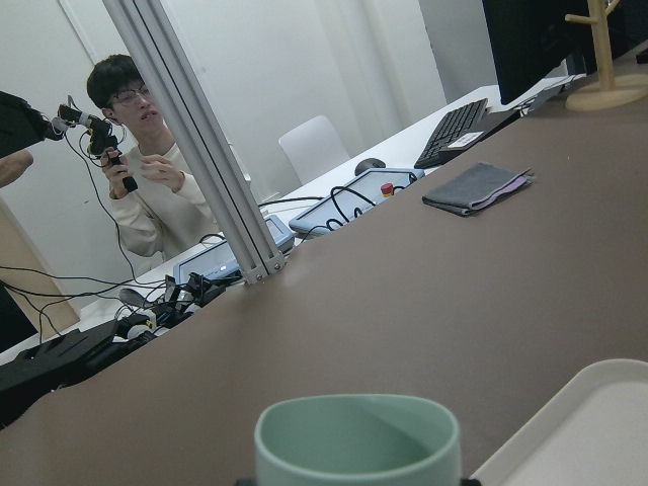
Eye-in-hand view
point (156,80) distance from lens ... 0.614 meters.
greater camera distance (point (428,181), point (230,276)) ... Point (230,276).
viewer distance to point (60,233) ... 2.401 meters.
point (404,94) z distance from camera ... 2.584 meters.
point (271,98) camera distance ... 2.744 meters.
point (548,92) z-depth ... 1.179 meters.
